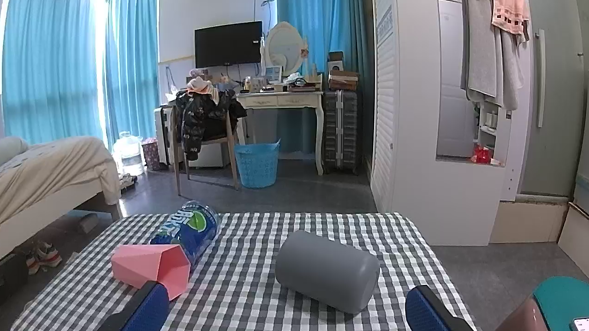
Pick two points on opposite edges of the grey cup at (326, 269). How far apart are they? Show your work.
Real size ≈ 7.0 cm
Edge pixels: (313, 299), (339, 242)
Size in pixels = √((339 − 313)² + (299 − 242)²) = 63 px
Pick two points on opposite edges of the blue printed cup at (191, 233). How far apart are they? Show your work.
Real size ≈ 7.0 cm
Edge pixels: (168, 218), (209, 245)
Size in pixels = √((209 − 168)² + (245 − 218)²) = 49 px
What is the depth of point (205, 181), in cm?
239.1
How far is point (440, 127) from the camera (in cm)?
110.0
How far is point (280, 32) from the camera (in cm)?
236.3
